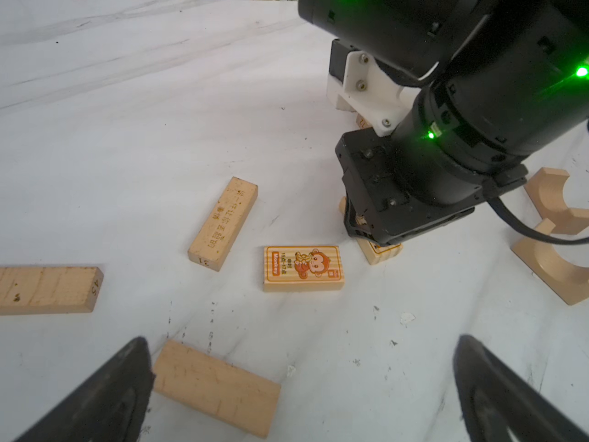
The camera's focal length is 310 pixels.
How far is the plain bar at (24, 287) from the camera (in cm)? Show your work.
Real size ≈ 2.9 cm
Opposite edges: (24, 266), (25, 314)
Size in the image = √((25 − 24)² + (314 − 266)²) = 48 px
Depth = focal length × real size ÷ size in the image = 310 × 2.9 ÷ 48 = 18.7 cm
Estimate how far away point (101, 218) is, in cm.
24.9
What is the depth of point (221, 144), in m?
0.318
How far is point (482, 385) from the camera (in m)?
0.080
